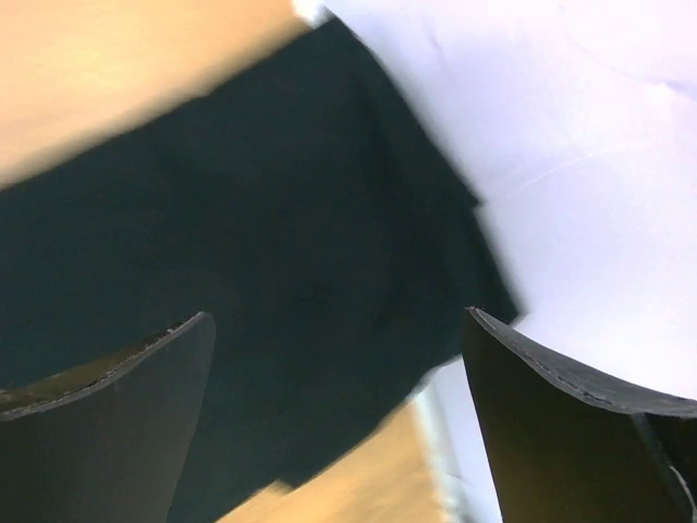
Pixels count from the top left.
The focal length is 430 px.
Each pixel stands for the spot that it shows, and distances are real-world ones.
[INFO] the spot at (338, 170) ↔ the spot at (511, 50) distance: 0.126 metres
[INFO] depth at the spot at (570, 320): 0.243 metres
[INFO] the black t-shirt near (251, 218) depth (from camera): 0.272 metres
